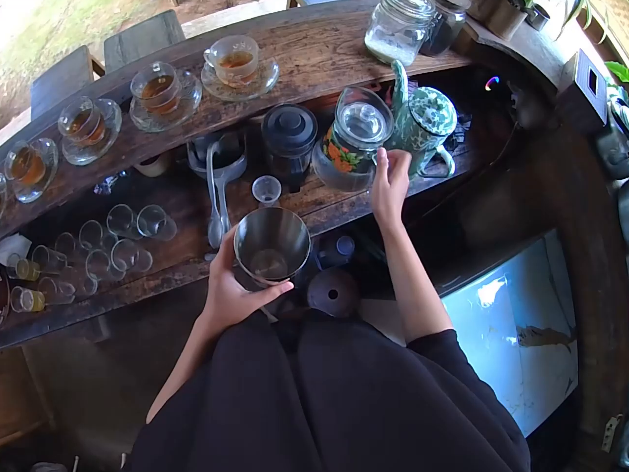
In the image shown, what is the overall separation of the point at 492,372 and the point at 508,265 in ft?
0.890

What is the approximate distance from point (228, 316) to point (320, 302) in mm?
931

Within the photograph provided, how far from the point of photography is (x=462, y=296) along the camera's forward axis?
642 mm

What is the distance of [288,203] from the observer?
59.7 cm

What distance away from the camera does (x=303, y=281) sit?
1225 millimetres

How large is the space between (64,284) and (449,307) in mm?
882

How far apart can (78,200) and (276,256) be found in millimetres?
502

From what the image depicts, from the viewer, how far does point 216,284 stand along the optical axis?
350 mm

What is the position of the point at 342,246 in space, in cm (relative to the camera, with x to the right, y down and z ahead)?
(10.4, 3.9, 110.2)

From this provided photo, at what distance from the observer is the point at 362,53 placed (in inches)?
20.66

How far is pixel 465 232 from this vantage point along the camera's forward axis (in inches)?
45.55

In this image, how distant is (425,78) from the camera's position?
63.4 centimetres

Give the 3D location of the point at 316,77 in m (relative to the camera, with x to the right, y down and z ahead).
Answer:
(0.013, -0.288, 0.496)

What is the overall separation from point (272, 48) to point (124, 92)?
0.309 meters

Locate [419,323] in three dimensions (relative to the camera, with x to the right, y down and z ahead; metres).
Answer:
(0.160, 0.129, 0.417)

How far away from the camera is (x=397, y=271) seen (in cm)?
45.0

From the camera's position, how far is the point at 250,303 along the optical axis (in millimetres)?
359

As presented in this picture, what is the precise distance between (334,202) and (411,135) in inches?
8.23
